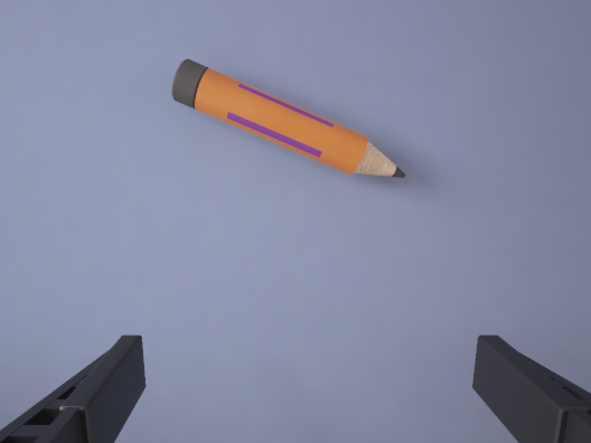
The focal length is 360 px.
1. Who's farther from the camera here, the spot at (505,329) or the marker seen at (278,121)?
When the spot at (505,329) and the marker seen at (278,121) are compared by camera distance, the farther is the spot at (505,329).
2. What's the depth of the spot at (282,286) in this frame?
The spot at (282,286) sits 18.3 centimetres from the camera.
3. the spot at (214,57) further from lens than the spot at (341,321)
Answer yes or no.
No
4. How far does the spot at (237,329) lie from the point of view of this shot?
In camera coordinates, the spot at (237,329) has a depth of 18.6 centimetres.
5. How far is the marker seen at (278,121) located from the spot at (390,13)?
Measured point to point, the marker seen at (278,121) and the spot at (390,13) are 7.3 centimetres apart.
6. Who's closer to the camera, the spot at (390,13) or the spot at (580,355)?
Between the spot at (390,13) and the spot at (580,355), the one more in the foreground is the spot at (390,13).
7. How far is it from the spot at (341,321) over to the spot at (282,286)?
The vector from the spot at (341,321) to the spot at (282,286) has a length of 3.6 centimetres.
